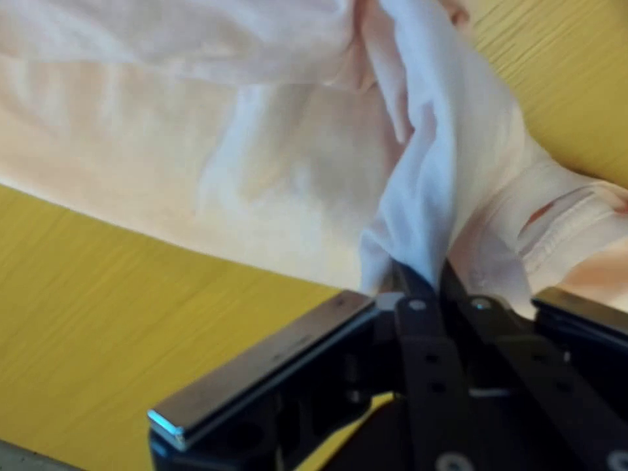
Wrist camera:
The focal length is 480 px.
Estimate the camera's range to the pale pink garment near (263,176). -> 25.4 centimetres
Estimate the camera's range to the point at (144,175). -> 26.2 centimetres
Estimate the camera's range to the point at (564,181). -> 24.3 centimetres
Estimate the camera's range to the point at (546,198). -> 23.9 centimetres
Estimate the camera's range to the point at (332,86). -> 23.0 centimetres
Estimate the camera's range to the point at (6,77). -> 23.0 centimetres
